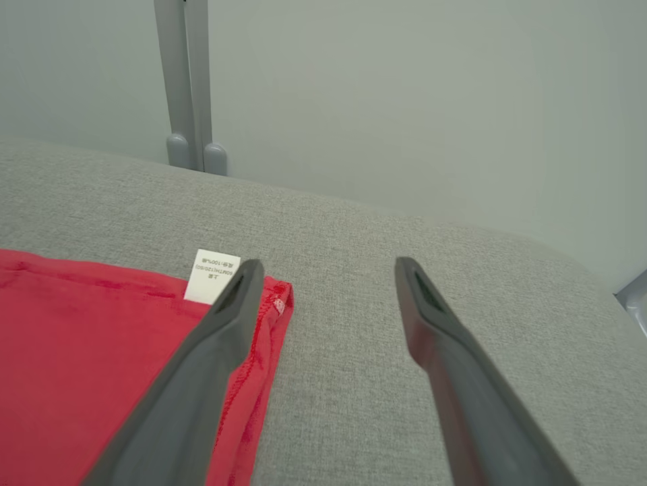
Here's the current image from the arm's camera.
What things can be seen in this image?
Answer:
Red fabric, a white label, two gripper fingers, a grey textured surface, a pale wall and some grey metal-looking posts.
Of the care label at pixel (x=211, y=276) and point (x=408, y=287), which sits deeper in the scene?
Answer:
The care label at pixel (x=211, y=276).
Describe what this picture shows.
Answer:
Two grey gripper fingers reach over a grey fabric-like surface where a piece of red fabric with a white label lies at the left, with a pale wall behind.
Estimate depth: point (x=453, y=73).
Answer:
Around 47.9 cm.
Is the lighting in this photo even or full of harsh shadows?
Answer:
The lighting is soft and fairly even, with no harsh shadows.
